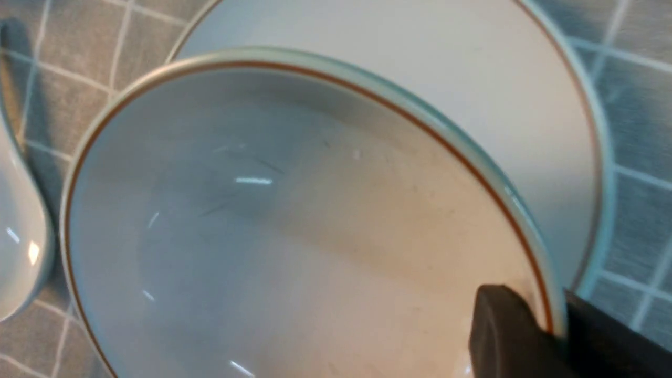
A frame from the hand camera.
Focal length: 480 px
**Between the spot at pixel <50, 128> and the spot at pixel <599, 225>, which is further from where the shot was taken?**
spot at pixel <50, 128>

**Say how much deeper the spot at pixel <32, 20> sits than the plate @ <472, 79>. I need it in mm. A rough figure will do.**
50

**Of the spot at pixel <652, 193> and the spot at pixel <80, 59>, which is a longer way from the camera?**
spot at pixel <80, 59>

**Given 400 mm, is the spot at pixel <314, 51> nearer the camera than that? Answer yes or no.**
yes

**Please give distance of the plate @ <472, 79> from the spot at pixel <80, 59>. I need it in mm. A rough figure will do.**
184

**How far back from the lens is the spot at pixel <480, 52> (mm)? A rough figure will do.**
182

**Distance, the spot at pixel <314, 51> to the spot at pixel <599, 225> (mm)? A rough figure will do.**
133

